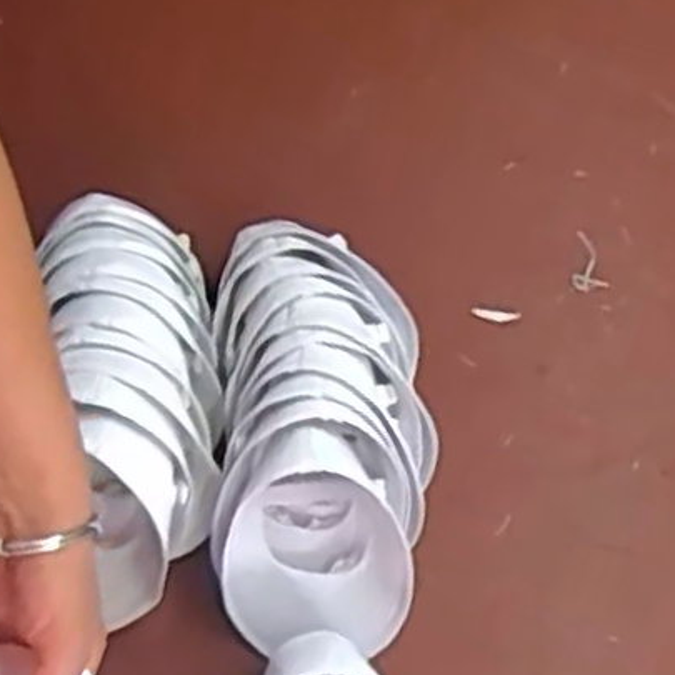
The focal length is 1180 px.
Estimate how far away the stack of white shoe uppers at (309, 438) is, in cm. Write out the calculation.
Endpoints: (276, 221), (271, 657)
Real size ≈ 28.3 cm
Size in the image = sqrt((276 - 271)^2 + (657 - 221)^2) = 436 px
Depth = focal length * real size / size in the image = 1180 * 28.3 / 436 = 76.6 cm
